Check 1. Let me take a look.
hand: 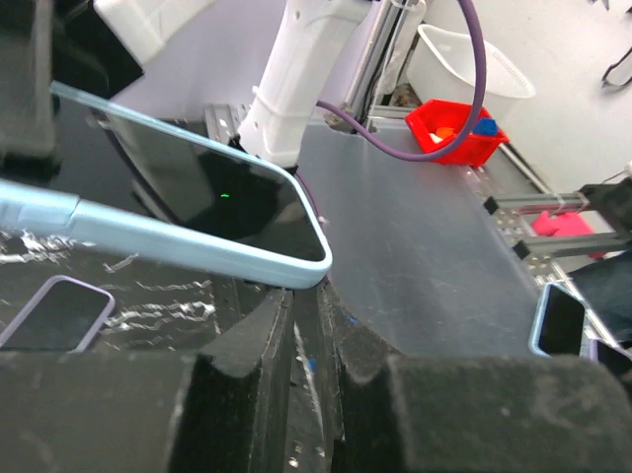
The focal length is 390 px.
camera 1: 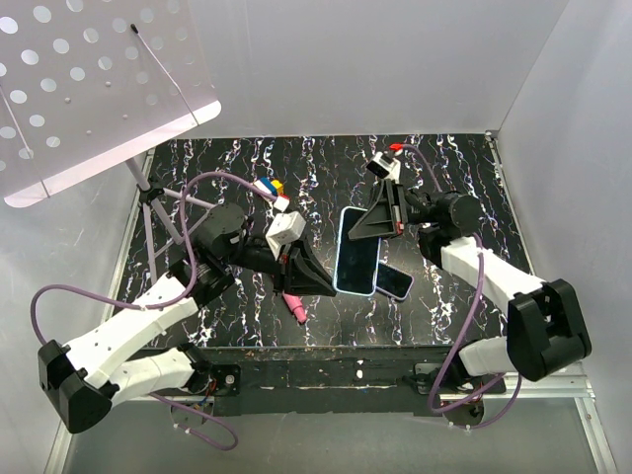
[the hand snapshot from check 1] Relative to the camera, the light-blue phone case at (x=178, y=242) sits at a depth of one hundred five millimetres.
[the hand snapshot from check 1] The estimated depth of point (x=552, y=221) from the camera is seven hundred sixty-three millimetres.
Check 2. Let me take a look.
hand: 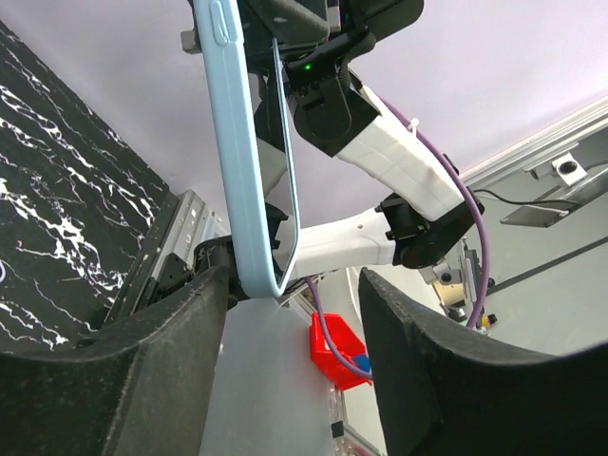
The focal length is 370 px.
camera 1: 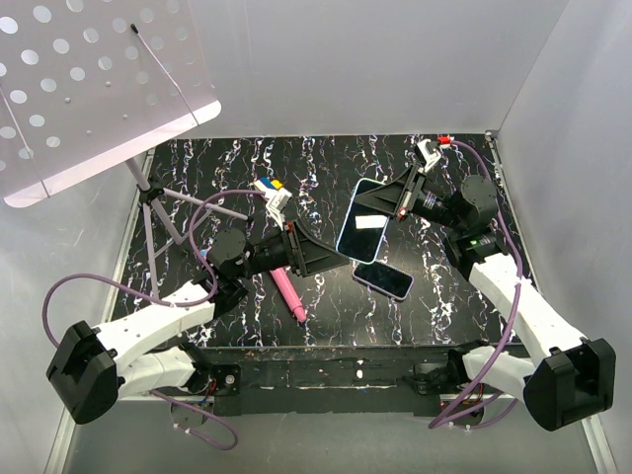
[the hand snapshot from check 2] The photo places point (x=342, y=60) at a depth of two hundred seventy-four millimetres.
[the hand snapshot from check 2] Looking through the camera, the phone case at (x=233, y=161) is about one hundred nine millimetres away.
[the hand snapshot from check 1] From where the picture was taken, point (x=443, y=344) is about five hundred thirty-one millimetres away.
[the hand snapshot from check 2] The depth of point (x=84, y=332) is four hundred five millimetres.
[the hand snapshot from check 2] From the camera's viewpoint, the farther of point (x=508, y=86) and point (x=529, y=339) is point (x=529, y=339).
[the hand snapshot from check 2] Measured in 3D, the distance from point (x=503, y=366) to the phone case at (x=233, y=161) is eighty-six millimetres.
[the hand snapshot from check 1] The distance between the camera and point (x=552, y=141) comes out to two thousand eighty-nine millimetres.
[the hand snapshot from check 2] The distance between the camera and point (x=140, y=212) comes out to five hundred eighty-six millimetres.
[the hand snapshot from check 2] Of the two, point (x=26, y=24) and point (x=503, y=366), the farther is point (x=26, y=24).
